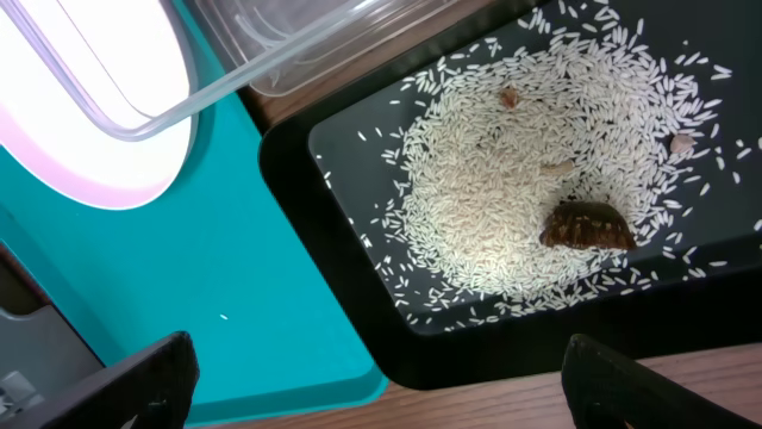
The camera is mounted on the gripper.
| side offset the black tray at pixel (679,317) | 16.4 cm to the right. |
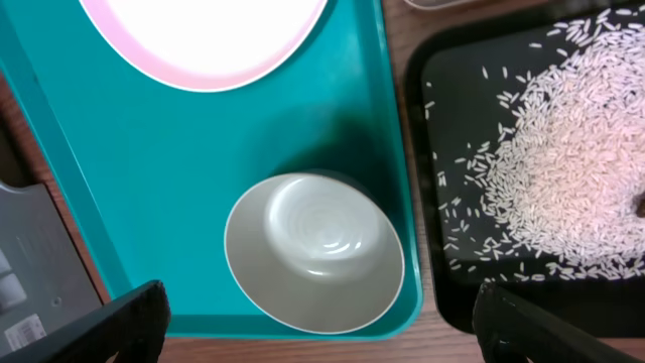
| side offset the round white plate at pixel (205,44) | 7.9 cm to the left. |
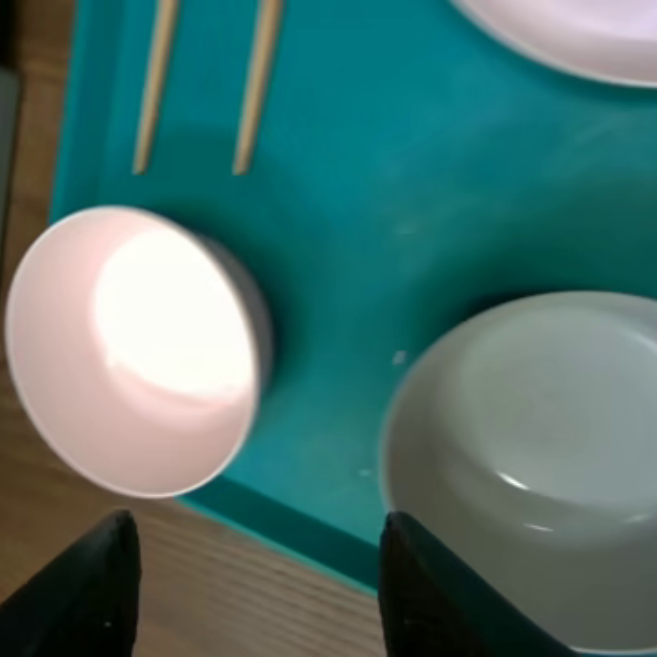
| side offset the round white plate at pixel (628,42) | 11.5 cm to the right. |
